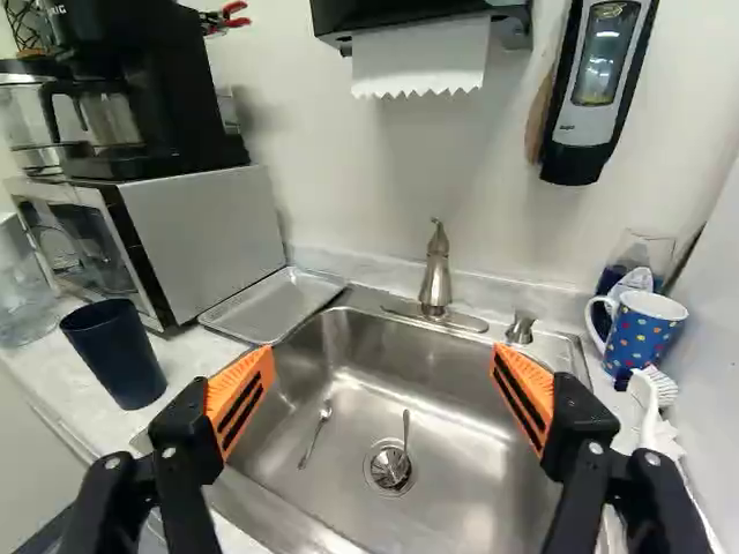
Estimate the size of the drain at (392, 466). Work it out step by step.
Real size ≈ 9.9 cm
Endpoints: (366, 480), (410, 458)
Apparent size = √((410 - 366)² + (480 - 458)²) = 49 px
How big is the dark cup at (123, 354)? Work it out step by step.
Real size ≈ 17.7 cm
Endpoints: (88, 304), (155, 398)
Apparent size = √((155 - 88)² + (398 - 304)²) = 115 px
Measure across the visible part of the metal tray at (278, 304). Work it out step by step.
Real size ≈ 31.0 cm
Endpoints: (227, 334), (329, 277)
Apparent size = √((329 - 227)² + (334 - 277)²) = 117 px
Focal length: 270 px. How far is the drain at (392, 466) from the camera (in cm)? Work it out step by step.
Depth = focal length · real size / apparent size = 270 · 9.9 / 49 = 54.6 cm
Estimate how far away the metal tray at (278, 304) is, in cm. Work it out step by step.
Depth = focal length · real size / apparent size = 270 · 31.0 / 117 = 71.5 cm
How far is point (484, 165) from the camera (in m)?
0.563
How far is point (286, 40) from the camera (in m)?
0.600
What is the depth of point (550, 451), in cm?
11.6
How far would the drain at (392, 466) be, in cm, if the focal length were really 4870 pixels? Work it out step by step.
Depth = focal length · real size / apparent size = 4870 · 9.9 / 49 = 983.9 cm
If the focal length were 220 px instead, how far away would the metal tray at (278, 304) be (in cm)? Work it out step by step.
Depth = focal length · real size / apparent size = 220 · 31.0 / 117 = 58.3 cm
